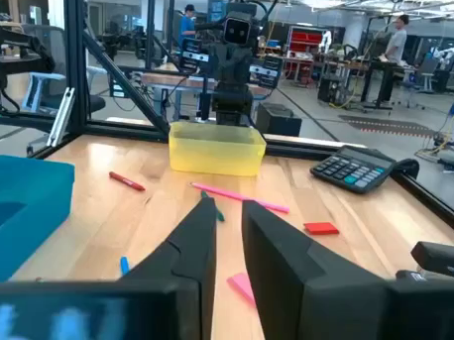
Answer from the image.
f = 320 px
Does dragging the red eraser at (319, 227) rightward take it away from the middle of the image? yes
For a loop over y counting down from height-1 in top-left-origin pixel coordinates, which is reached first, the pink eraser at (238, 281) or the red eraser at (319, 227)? the pink eraser
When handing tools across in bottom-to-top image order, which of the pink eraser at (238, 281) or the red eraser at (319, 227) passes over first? the pink eraser
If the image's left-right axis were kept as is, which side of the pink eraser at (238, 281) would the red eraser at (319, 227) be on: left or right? right
